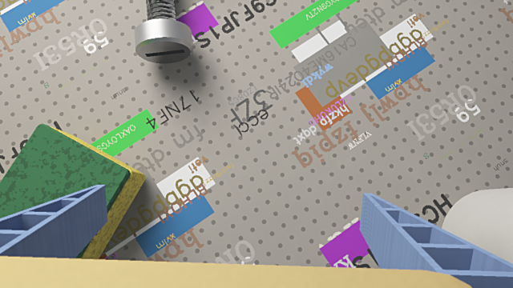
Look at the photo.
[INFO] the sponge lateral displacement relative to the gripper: 10.2 centimetres to the left.
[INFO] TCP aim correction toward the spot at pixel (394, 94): 10.8 centimetres to the right, 3.8 centimetres up.
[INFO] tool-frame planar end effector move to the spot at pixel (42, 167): 11.6 centimetres to the left, 0.1 centimetres up.
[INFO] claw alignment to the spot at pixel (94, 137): 10.5 centimetres to the left, 1.0 centimetres up.
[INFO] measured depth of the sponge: 20.5 centimetres.
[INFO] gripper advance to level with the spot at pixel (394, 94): 11.7 centimetres.
